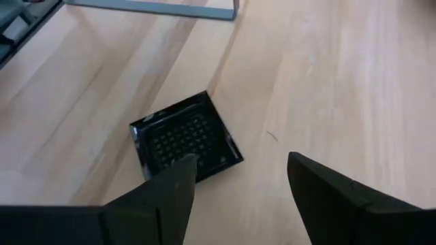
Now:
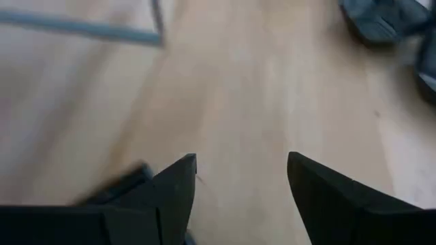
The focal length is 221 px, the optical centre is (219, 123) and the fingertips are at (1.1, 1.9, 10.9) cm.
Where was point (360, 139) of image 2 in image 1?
out of view
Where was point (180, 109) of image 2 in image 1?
[255, 75]
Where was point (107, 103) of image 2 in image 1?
[191, 70]
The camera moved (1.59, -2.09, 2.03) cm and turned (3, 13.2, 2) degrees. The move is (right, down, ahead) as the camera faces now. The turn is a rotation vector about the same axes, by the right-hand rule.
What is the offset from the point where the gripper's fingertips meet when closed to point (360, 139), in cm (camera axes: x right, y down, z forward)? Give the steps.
Match in image 1: out of view, so can't triangulate
Depth ~ 17.0 cm
Right of the camera ~ 11.0 cm
Down from the camera ~ 1.2 cm
From the fingertips = (right, down, depth) - fingertips = (11.0, 1.2, 17.0) - (1.1, 1.9, 10.9) = (9.9, -0.7, 6.1) cm
Between the fingers? no
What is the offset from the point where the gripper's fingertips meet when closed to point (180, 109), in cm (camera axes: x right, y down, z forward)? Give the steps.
Match in image 1: (255, 75)
Lens distortion: small
Without the rotation = (255, 75) rotated by (-3, -13.2, -2) degrees = (202, 87)
Disparity in x = 202 - 180 = 22 px
Pixels from centre = 202 - 219 = -17 px
Depth = (focal length * move right - pixels from centre * move ahead) / disparity = (221 * 1.59 - (-17) * 2.03) / 22 = (351.39 - (-34.51)) / 22 = 385.9 / 22 = 17.5 cm
Right of the camera = (x - centre x) * depth / focal length = (180 - 219) * 17.5 / 221 = -3.1 cm
Down from the camera = (y - centre y) * depth / focal length = (109 - 123) * 17.5 / 221 = -1.1 cm
From the fingertips = (right, down, depth) - fingertips = (-3.1, -1.1, 17.5) - (1.1, 1.9, 10.9) = (-4.2, -3.0, 6.6) cm
Between the fingers? no
